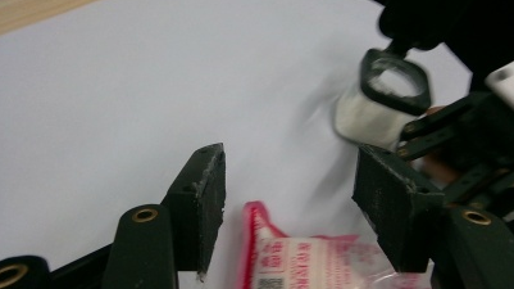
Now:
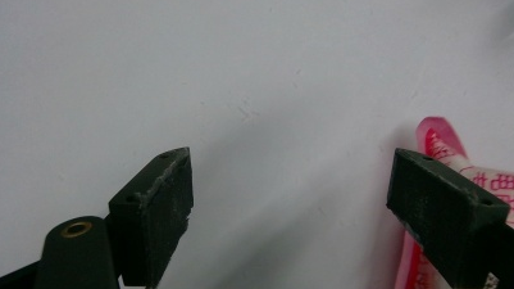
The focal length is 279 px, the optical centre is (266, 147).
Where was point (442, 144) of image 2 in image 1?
[259, 218]
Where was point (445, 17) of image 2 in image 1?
[270, 107]
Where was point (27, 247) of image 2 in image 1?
out of view
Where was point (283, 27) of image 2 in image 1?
[149, 134]
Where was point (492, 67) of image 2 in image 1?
[299, 144]
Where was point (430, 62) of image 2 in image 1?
[259, 147]
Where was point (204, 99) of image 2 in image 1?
[85, 212]
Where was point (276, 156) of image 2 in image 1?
hidden
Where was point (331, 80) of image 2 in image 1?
hidden
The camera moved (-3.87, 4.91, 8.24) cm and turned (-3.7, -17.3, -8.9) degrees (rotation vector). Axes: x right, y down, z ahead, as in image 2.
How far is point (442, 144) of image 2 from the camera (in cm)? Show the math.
Match in image 1: (259, 218)
Lens distortion: small
Corrected for the turn = (259, 218) rotated by (3.7, 17.3, 8.9) degrees = (334, 206)
Shift in x = 334 - 442 = -108 px
Pixels from centre = 334 - 266 = 68 px
Depth = (focal length * move right - pixels from centre * move ahead) / shift = (279 * (-3.87) - 68 * 8.24) / (-108) = (-1079.73 - 560.32) / (-108) = -1640.05 / (-108) = 15.2 cm
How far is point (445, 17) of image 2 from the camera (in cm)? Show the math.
Match in image 1: (270, 107)
Lens distortion: small
Corrected for the turn = (270, 107) rotated by (3.7, 17.3, 8.9) degrees = (366, 94)
Shift in x = 366 - 445 = -79 px
Pixels from centre = 366 - 266 = 100 px
Depth = (focal length * move right - pixels from centre * move ahead) / shift = (279 * (-3.87) - 100 * 8.24) / (-79) = (-1079.73 - 824) / (-79) = -1903.73 / (-79) = 24.1 cm
